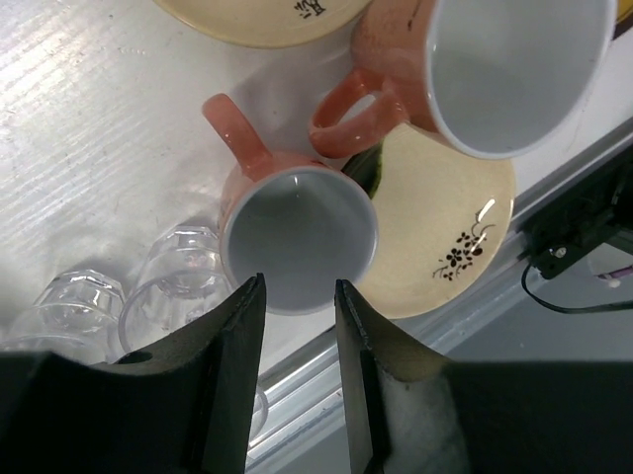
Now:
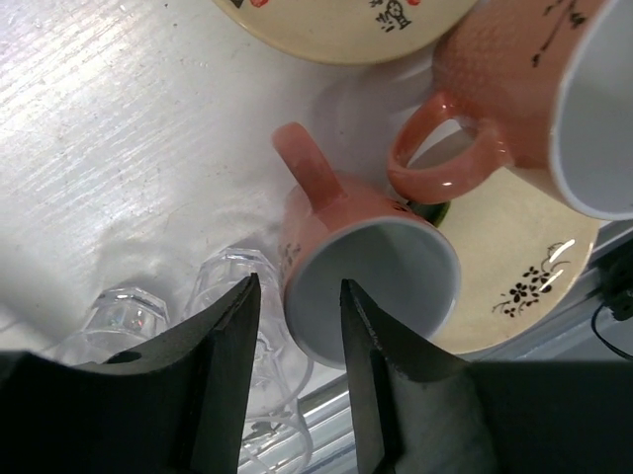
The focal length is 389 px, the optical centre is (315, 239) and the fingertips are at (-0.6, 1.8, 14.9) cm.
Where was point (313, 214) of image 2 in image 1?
[242, 174]
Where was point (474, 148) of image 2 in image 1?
[375, 106]
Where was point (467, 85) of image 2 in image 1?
[372, 58]
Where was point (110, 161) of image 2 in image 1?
[57, 146]
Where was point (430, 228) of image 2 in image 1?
[342, 176]
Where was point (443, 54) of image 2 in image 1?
[356, 38]
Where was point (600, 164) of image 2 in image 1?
[485, 118]
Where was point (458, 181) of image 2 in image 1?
[365, 134]
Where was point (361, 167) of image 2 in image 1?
[295, 143]
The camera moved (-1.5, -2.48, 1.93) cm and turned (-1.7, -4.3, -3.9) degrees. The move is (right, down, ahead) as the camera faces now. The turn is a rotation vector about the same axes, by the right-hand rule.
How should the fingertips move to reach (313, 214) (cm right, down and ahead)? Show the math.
Same point in image 1: (242, 174)
Lens distortion: small
Without the rotation = (242, 174) rotated by (1.7, 4.3, 3.9) degrees = (276, 159)
Shift in y = 159 − 214 = -55 px
Pixels from centre = 159 − 239 = -80 px
Depth = (focal length × move down − pixels from centre × move ahead) ÷ shift = (389 × (-2.48) − (-80) × 1.93) ÷ (-55) = (-964.72 − (-154.4)) ÷ (-55) = -810.32 ÷ (-55) = 14.7 cm
Right of the camera = (x − centre x) × depth ÷ focal length = (313 − 315) × 14.7 ÷ 389 = -0.1 cm
Down from the camera = (y − centre y) × depth ÷ focal length = (214 − 239) × 14.7 ÷ 389 = -0.9 cm
Offset = (right, down, depth) − fingertips = (-0.1, -0.9, 14.7) − (-0.6, 1.8, 14.9) = (0.5, -2.7, -0.2) cm
Between the fingers? no
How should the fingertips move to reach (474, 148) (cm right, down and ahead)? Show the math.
Same point in image 1: (375, 106)
Lens distortion: small
Without the rotation = (375, 106) rotated by (1.7, 4.3, 3.9) degrees = (416, 96)
Shift in x = 416 − 474 = -58 px
Pixels from centre = 416 − 315 = 101 px
Depth = (focal length × move right − pixels from centre × move ahead) ÷ shift = (389 × (-1.5) − 101 × 1.93) ÷ (-58) = (-583.5 − 194.93) ÷ (-58) = -778.43 ÷ (-58) = 13.4 cm
Right of the camera = (x − centre x) × depth ÷ focal length = (474 − 315) × 13.4 ÷ 389 = 5.5 cm
Down from the camera = (y − centre y) × depth ÷ focal length = (148 − 239) × 13.4 ÷ 389 = -3.1 cm
Offset = (right, down, depth) − fingertips = (5.5, -3.1, 13.4) − (-0.6, 1.8, 14.9) = (6.1, -4.9, -1.5) cm
Between the fingers? no
